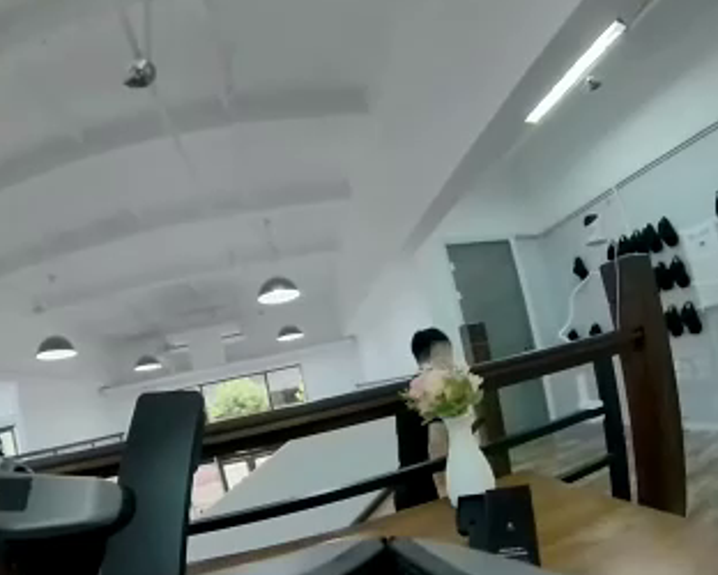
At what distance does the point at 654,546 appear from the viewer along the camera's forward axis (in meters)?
0.297

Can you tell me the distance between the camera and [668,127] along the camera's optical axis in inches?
92.55

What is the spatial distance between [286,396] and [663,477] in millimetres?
5642

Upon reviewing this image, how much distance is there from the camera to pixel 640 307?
3.432ft

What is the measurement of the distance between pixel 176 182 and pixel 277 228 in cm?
164.7

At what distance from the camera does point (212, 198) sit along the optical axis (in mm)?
4390

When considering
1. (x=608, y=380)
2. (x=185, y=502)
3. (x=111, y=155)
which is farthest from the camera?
(x=111, y=155)

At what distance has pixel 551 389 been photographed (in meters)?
3.729

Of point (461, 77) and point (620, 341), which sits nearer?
point (620, 341)

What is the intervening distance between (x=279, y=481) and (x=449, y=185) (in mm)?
2278

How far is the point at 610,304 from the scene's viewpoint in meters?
1.165

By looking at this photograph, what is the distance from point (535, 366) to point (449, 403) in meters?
0.456

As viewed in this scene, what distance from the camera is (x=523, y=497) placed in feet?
1.372

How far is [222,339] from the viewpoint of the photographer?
6.075m

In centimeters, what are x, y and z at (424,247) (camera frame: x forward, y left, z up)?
(401.9, -74.4, 47.4)

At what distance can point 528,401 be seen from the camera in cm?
364.9

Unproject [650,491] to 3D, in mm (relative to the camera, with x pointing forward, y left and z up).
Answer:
(921, -1134, -730)

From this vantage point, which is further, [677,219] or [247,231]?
[247,231]

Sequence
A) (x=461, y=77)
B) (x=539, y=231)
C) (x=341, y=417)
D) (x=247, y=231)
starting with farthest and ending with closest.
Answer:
(x=247, y=231), (x=539, y=231), (x=461, y=77), (x=341, y=417)

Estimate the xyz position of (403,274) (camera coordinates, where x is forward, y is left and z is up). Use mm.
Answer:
(4079, -518, 155)

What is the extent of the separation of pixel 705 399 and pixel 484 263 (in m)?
2.776

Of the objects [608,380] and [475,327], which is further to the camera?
[475,327]

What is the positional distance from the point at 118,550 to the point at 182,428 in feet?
0.255
